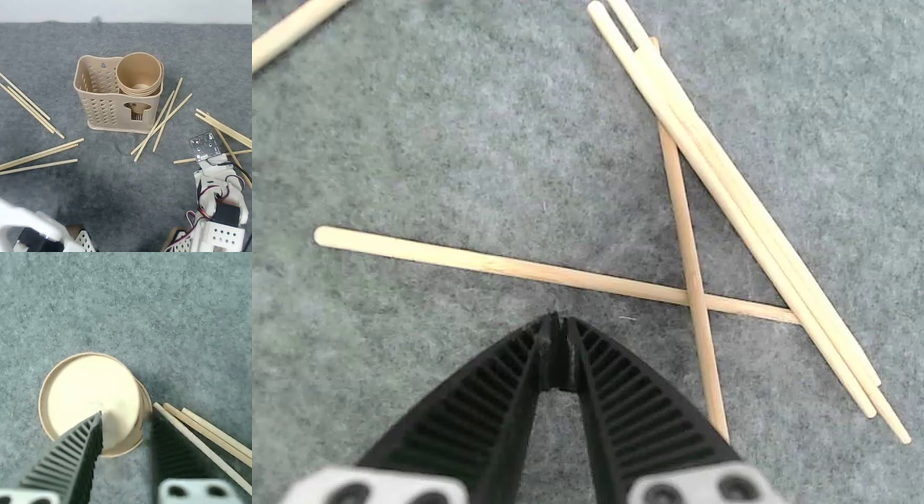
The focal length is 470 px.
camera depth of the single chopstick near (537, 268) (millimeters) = 153
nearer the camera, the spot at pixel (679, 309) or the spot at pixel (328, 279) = spot at pixel (328, 279)
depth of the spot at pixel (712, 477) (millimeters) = 73
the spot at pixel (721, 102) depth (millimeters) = 198
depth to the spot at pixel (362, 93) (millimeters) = 146
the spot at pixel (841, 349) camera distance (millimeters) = 192
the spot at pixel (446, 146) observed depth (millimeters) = 152
